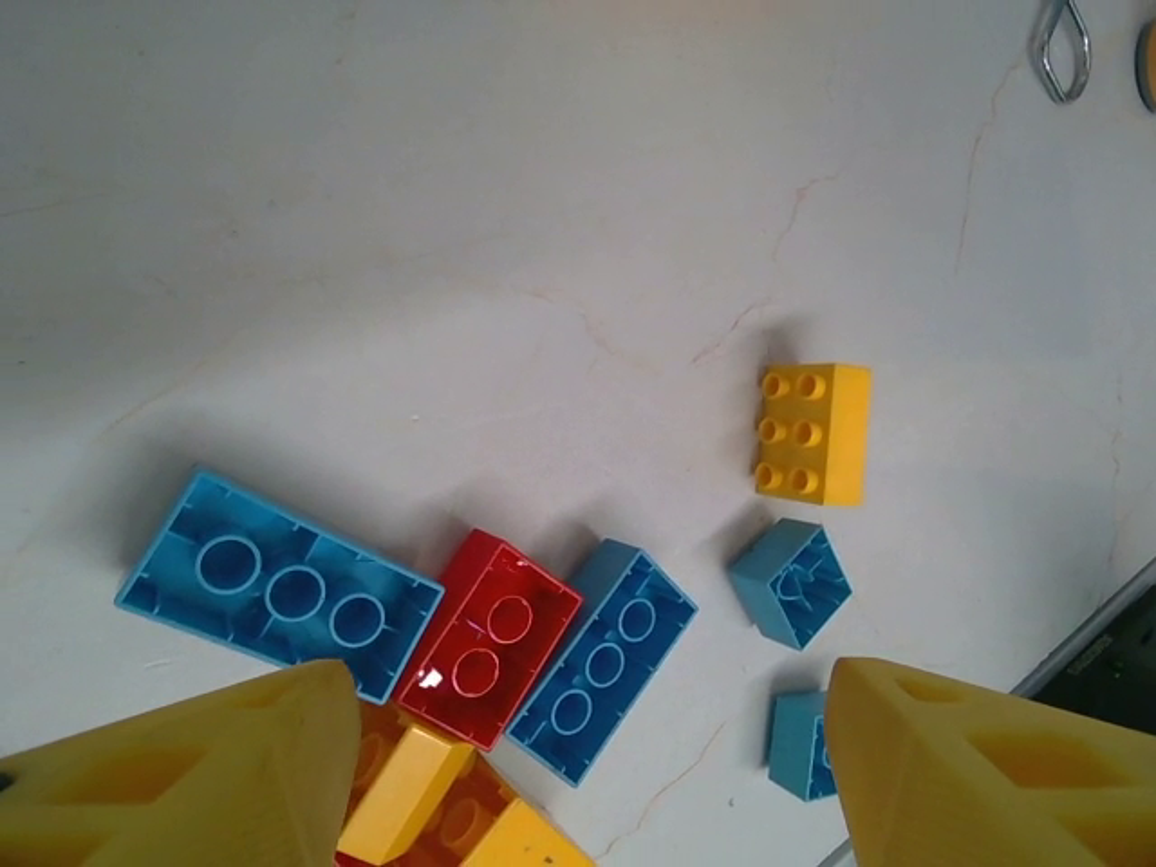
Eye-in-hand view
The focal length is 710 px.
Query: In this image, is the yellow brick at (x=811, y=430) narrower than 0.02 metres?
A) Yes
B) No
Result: B
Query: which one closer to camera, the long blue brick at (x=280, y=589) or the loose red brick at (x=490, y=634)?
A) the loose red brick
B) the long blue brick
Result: B
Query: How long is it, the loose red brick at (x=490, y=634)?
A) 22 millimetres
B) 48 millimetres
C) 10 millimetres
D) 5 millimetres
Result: B
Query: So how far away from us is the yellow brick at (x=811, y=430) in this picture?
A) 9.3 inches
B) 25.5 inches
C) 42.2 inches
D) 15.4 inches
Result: A
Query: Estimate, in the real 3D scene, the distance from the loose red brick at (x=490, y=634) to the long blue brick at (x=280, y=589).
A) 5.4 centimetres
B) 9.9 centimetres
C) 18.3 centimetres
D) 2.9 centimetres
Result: A
